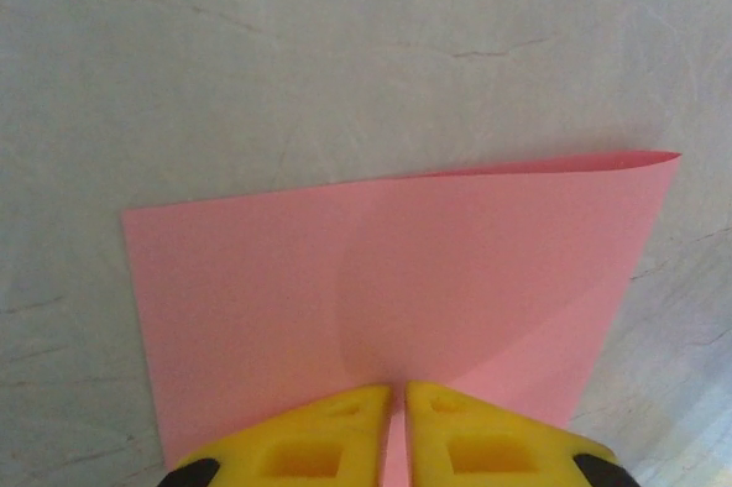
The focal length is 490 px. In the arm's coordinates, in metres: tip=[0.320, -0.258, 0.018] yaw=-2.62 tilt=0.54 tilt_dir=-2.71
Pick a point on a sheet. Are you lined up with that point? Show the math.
Sheet: at (396, 272)
Spot straight below the gripper: (391, 404)
Gap right in the picture ≈ 0.000 m
Gap up in the picture ≈ 0.032 m
Picture right, in the arm's axes = (cos(yaw), sin(yaw)) = (cos(-2.62), sin(-2.62)) = (-0.867, -0.498)
Picture up, in the arm's axes = (-sin(yaw), cos(yaw)) = (0.498, -0.867)
Move = gap right · picture right + gap up · picture up = 0.000 · (-0.867, -0.498) + 0.032 · (0.498, -0.867) = (0.016, -0.028) m
Target = tip + move = (0.320, -0.258) + (0.016, -0.028) = (0.336, -0.286) m
Length of the move = √(0.016² + (-0.028)²) = 0.032 m
Lined up (within 0.02 m)? 0.032 ≥ 0.02, so no
